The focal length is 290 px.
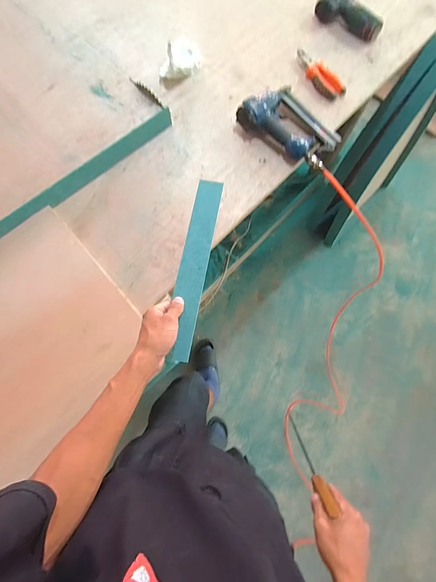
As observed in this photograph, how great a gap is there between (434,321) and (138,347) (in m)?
1.59

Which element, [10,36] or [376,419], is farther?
[376,419]

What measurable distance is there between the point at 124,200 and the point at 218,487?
631 millimetres

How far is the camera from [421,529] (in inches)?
48.59

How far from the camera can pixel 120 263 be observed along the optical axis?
26.62 inches

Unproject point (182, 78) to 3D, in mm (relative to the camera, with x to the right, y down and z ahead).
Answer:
(-96, -572, 788)

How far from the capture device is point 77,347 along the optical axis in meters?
0.61

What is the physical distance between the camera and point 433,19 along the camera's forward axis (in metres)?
0.84

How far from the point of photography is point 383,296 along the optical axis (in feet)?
4.92

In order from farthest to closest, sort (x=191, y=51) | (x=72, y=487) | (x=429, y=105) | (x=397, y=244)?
1. (x=397, y=244)
2. (x=429, y=105)
3. (x=191, y=51)
4. (x=72, y=487)

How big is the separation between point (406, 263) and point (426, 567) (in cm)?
130.6

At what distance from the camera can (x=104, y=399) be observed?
15.81 inches

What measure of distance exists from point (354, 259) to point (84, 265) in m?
1.32

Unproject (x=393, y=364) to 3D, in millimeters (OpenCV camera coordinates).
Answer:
(856, 357, 1426)

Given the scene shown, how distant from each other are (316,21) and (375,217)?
1011mm

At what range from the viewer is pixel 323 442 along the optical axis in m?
1.32

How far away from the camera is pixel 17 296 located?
628 mm

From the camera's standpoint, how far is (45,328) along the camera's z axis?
0.61 m

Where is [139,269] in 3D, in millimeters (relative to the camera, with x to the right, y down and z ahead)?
(-181, -50, 677)

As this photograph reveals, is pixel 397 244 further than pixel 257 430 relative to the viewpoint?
Yes

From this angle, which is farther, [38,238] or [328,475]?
[328,475]

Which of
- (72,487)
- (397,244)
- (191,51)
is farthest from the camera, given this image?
(397,244)

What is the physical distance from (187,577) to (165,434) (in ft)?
0.95
